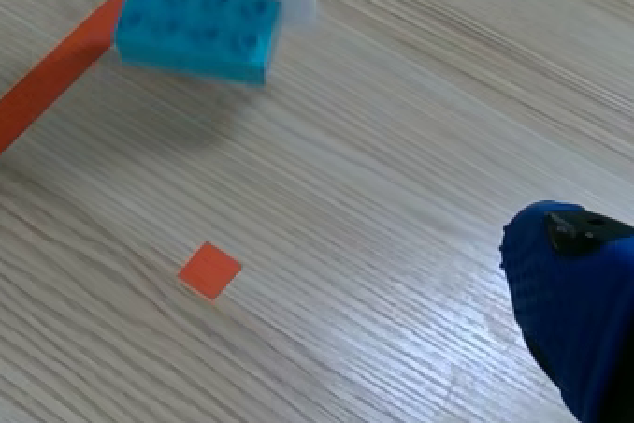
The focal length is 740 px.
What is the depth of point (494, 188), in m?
0.342
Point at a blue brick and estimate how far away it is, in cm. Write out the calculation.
Location: (178, 25)
Edges: (120, 15), (274, 43)
Apparent size = √((274 − 120)² + (43 − 15)²) = 157 px
Physical size ≈ 6.5 cm
Depth = focal length × physical size / apparent size = 740 × 6.5 / 157 = 30.6 cm
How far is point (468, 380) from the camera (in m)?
0.297
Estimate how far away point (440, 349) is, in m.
0.303
